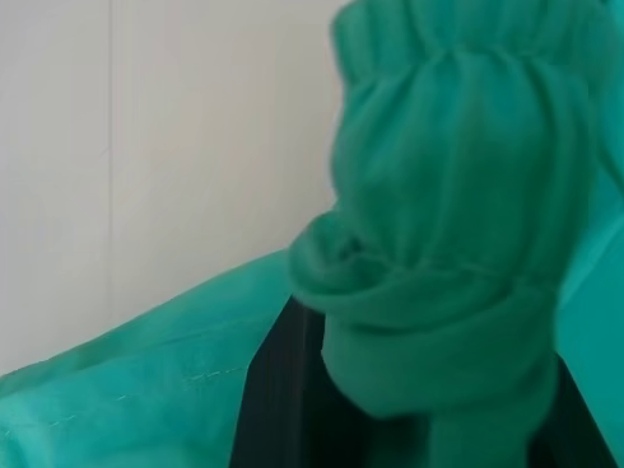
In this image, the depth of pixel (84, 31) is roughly 33.1 cm.
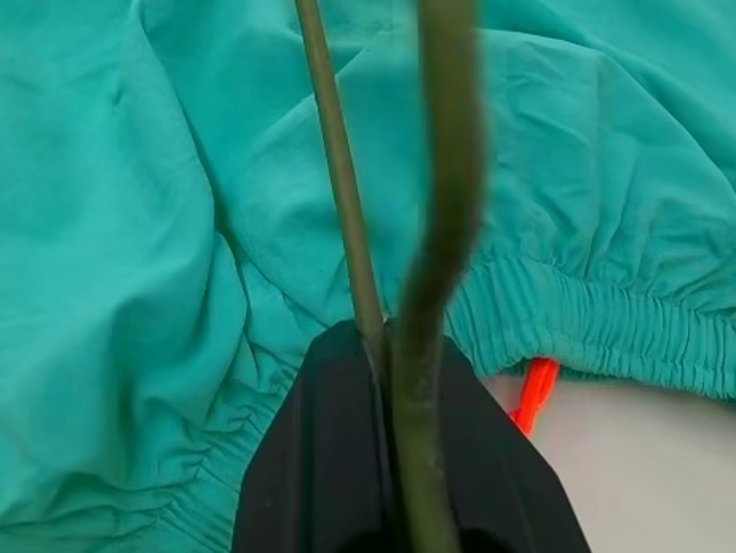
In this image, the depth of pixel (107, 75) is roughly 15.2 cm.
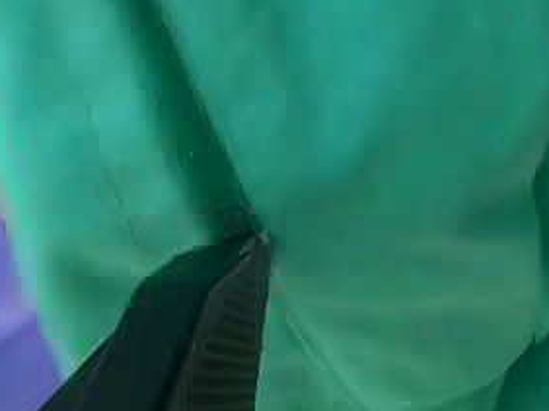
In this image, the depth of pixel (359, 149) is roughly 9.8 cm.
